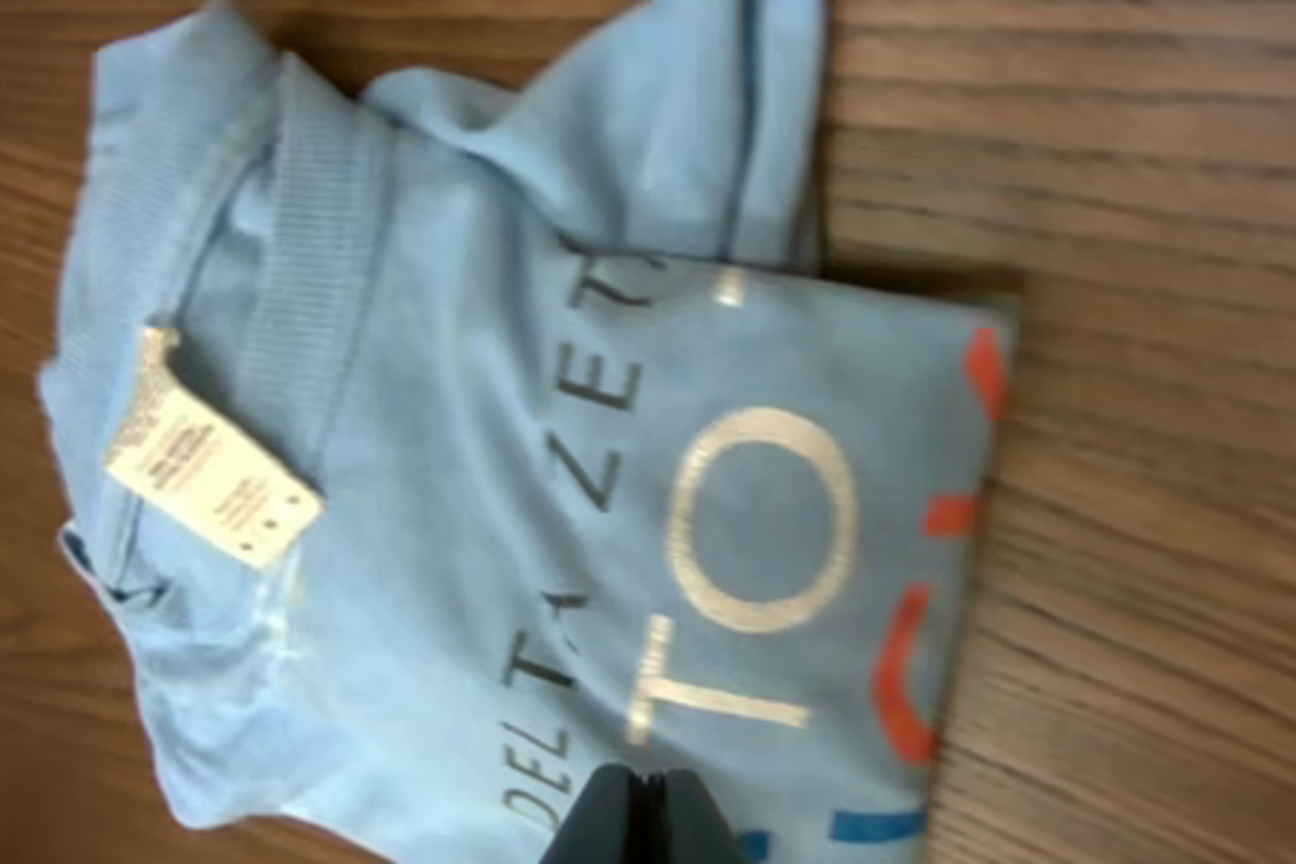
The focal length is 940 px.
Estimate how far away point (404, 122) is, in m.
0.188
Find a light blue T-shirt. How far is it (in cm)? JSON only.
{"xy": [635, 439], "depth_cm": 16.8}
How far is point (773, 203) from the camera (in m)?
0.174
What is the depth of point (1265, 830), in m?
0.188
